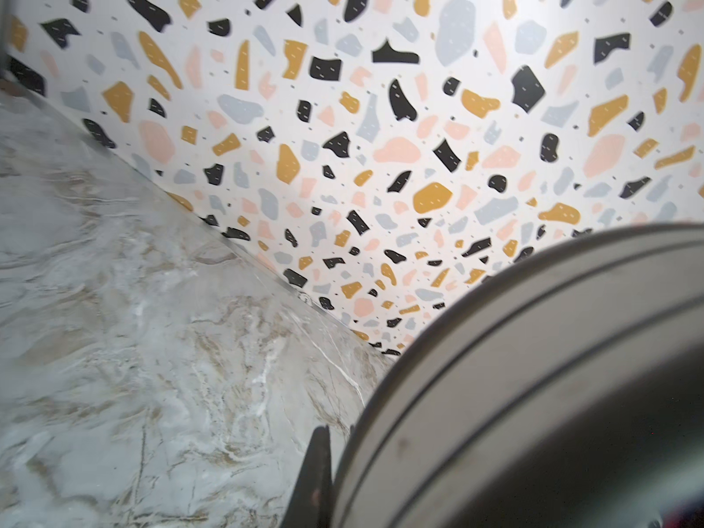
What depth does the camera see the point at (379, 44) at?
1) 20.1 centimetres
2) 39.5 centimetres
2
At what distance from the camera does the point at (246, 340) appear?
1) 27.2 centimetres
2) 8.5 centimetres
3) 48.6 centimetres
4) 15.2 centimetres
3
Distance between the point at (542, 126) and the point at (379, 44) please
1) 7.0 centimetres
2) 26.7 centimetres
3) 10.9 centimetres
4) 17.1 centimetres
2
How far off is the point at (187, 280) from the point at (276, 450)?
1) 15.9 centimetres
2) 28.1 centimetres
2
